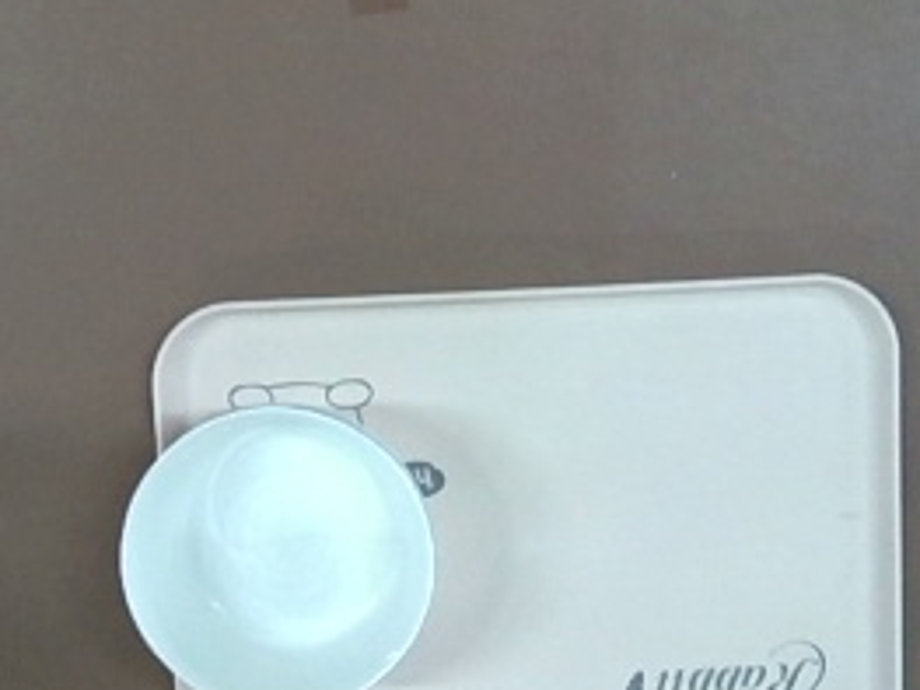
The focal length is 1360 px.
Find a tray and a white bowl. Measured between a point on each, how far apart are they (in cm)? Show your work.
Tray: pixel (655, 471), depth ≈ 56.5 cm
White bowl: pixel (274, 558), depth ≈ 55.5 cm
Difference across the image ≈ 16.1 cm
Depth difference = 56.5 - 55.5 = 1.0 cm
Distance = sqrt(difference across the image^2 + depth difference^2) = sqrt(16.1^2 + 1.0^2) = 16.1 cm
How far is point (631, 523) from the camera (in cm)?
56.8
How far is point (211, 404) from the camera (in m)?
0.56
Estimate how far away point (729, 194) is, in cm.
55.4
